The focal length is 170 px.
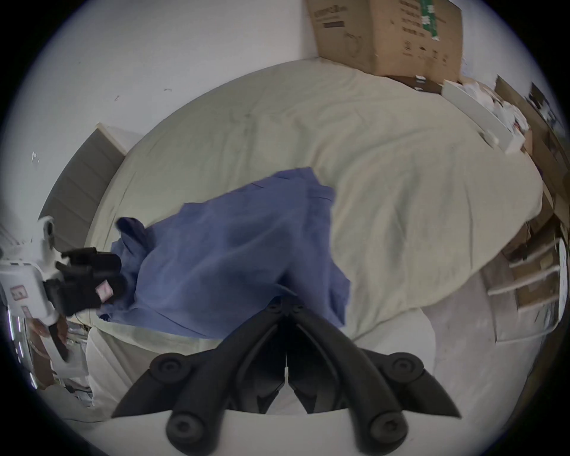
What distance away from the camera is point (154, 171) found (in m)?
0.365

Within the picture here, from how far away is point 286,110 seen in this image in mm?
300

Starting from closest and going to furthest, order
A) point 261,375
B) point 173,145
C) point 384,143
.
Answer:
1. point 261,375
2. point 384,143
3. point 173,145

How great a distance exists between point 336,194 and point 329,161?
0.056 meters

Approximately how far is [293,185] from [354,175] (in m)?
0.079

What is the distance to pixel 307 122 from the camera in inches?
10.31

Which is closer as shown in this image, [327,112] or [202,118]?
[327,112]

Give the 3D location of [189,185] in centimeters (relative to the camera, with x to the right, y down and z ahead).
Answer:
(-17.1, -7.7, 26.7)

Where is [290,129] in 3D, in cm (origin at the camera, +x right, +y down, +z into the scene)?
(1.0, -17.0, 26.0)

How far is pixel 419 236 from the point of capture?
138 millimetres

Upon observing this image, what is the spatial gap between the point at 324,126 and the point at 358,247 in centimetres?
21.2

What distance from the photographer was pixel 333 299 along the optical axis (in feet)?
0.437

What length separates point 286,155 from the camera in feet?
0.757

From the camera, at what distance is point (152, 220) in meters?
0.261

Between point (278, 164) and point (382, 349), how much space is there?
0.246 metres

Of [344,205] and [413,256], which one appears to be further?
[344,205]

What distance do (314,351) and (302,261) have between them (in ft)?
0.243

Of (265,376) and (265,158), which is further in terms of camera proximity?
(265,158)

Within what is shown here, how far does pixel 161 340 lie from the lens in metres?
0.153

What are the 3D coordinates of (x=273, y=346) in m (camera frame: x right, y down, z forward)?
(-0.005, 0.058, 0.071)

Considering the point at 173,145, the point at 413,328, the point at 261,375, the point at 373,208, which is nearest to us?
the point at 261,375

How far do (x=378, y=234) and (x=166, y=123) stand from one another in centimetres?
104.8

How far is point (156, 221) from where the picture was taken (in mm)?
255
